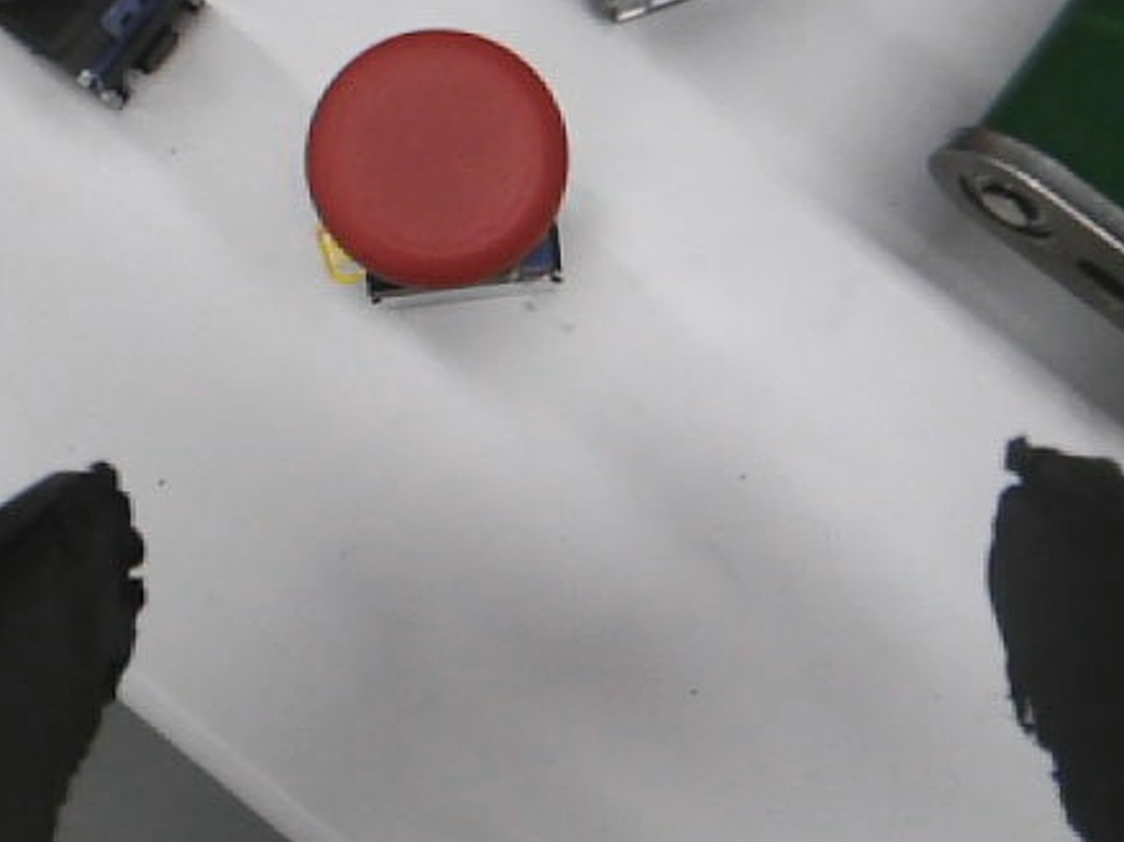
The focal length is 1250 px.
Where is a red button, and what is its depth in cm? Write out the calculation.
Position in the image: (439, 136)
Opposite edges: (308, 158), (567, 158)
Size in pixels = 567 - 308 = 259 px
Actual size ≈ 3.7 cm
Depth = focal length · actual size / size in pixels = 1250 · 3.7 / 259 = 17.9 cm
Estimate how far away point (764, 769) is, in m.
0.238
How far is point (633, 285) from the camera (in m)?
0.252
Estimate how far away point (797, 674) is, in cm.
24.1
